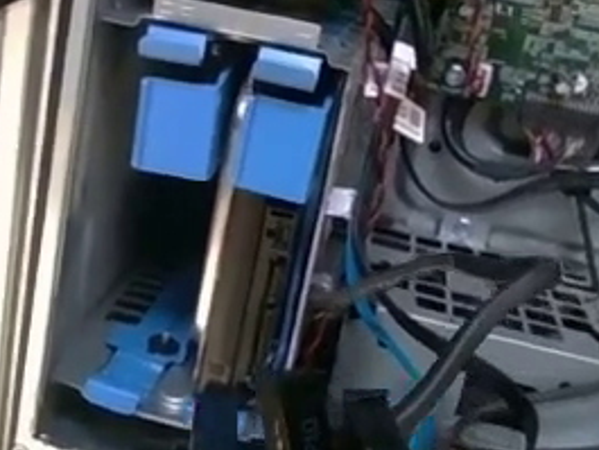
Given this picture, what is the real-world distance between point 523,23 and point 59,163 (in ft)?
0.65

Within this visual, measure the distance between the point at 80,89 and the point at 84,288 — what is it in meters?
0.09

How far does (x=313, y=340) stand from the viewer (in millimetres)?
297

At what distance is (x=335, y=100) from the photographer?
0.771ft

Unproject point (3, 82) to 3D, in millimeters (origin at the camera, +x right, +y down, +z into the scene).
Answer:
(-137, -66, 400)

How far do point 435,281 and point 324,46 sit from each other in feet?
0.45

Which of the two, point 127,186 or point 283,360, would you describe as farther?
point 127,186

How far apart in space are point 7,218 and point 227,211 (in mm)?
207

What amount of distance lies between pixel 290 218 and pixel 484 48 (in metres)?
0.14

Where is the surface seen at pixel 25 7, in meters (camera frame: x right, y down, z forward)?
(-0.123, -0.098, 0.389)

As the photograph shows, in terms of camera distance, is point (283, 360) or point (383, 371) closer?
point (283, 360)

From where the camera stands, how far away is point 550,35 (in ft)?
1.14

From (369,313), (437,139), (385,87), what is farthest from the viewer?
(437,139)

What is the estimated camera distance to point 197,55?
227mm

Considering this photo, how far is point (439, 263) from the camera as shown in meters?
0.33

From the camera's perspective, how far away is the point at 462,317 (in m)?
0.31

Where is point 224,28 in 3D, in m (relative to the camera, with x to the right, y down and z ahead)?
(-0.019, -0.051, 0.228)

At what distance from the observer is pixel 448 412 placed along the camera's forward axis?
308 millimetres

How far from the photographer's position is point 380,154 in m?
0.31

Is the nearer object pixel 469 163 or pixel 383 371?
pixel 383 371

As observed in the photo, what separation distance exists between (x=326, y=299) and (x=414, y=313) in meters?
0.05

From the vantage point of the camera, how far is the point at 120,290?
32.2cm

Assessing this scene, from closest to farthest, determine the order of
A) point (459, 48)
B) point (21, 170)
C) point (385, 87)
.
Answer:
1. point (385, 87)
2. point (459, 48)
3. point (21, 170)
